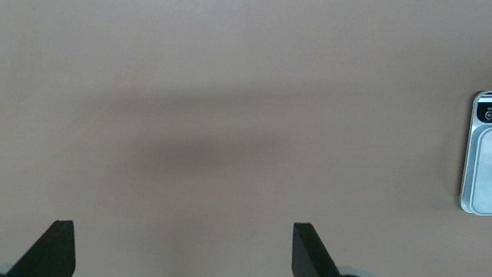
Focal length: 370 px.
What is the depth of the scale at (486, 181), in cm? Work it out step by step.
Actual size ≈ 19.6 cm
Edges: (485, 92), (485, 215)
Size in the image = 215 − 92 = 123 px
Distance from the camera = focal length × actual size ÷ size in the image = 370 × 19.6 ÷ 123 = 59.0 cm
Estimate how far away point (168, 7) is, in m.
0.55
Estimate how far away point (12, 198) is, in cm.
61.8
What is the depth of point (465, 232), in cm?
62.1
